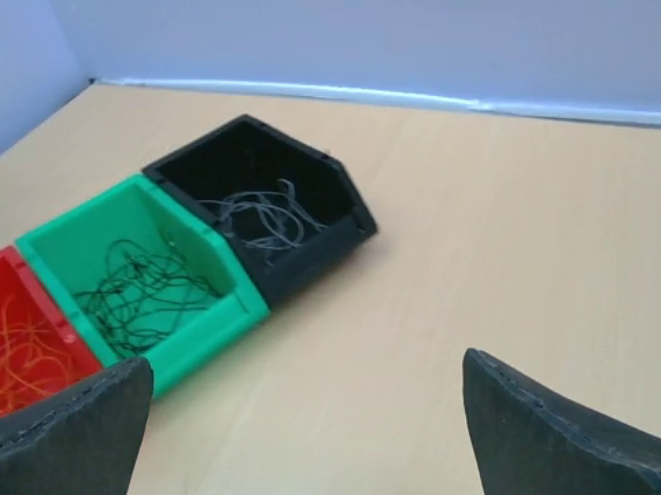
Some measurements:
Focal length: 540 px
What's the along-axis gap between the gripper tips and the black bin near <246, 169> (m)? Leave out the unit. 0.369
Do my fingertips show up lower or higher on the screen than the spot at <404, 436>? higher
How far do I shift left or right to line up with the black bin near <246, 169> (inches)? 2.8 left
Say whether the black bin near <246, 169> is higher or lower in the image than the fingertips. higher
